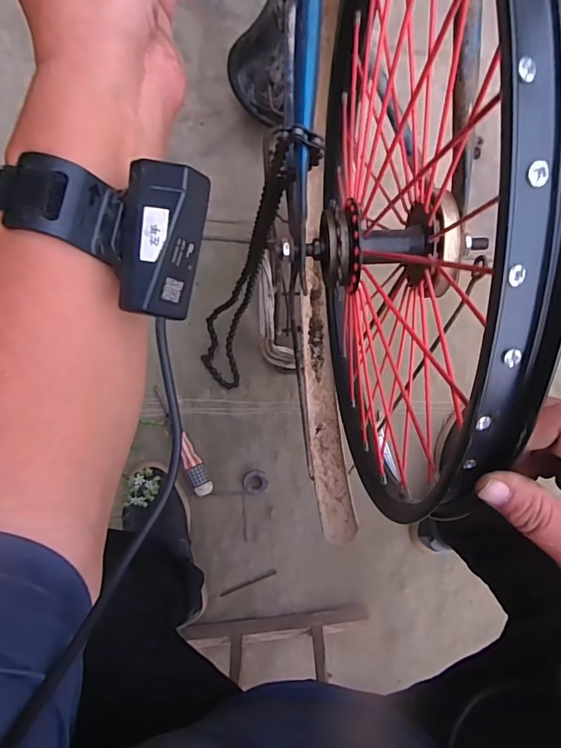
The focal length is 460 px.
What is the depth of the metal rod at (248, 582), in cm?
80.0
